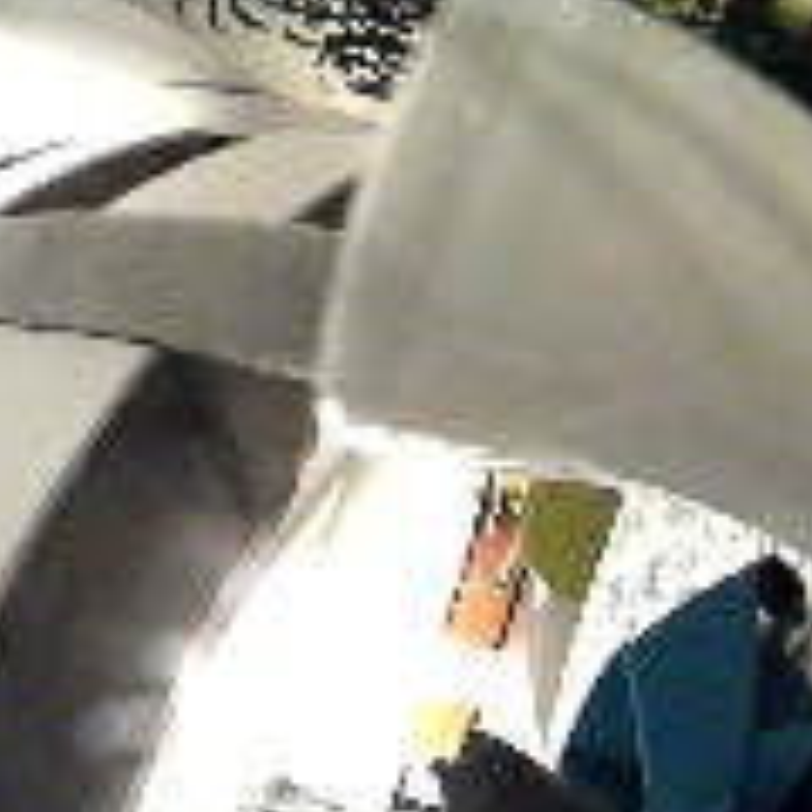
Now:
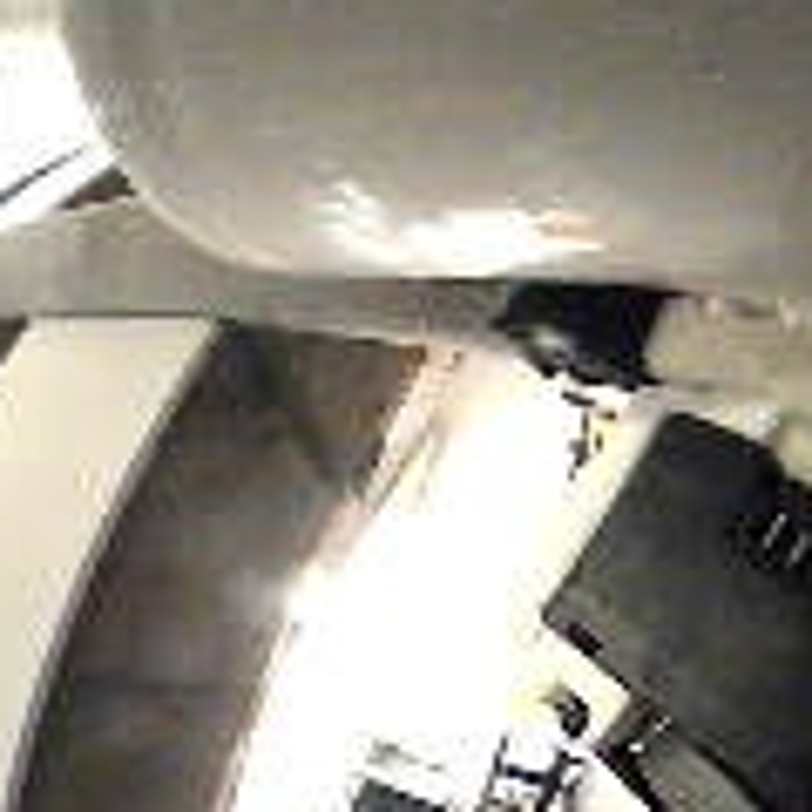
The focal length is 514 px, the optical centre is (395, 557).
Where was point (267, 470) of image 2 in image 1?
[187, 495]
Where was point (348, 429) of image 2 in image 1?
[266, 464]
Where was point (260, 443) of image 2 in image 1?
[183, 468]
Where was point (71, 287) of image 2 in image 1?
[13, 294]
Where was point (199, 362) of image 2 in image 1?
[133, 382]
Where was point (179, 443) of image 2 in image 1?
[107, 457]
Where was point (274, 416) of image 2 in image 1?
[198, 443]
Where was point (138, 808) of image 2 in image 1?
out of view
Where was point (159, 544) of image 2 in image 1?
[77, 560]
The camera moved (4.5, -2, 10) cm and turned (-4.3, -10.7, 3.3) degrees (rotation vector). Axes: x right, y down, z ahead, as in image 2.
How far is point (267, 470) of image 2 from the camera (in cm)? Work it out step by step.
Same point in image 1: (187, 495)
Lens distortion: too large to triangulate
Estimated depth ≈ 248.3 cm
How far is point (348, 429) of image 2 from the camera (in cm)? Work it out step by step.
Same point in image 1: (266, 464)
Lens distortion: small
With the camera's turn undone = (266, 464) rotated by (4.3, 10.7, -3.3) degrees = (357, 432)
Disparity in x = 357 - 348 = 9 px, too small to triangulate
Estimated depth ≈ 305.7 cm
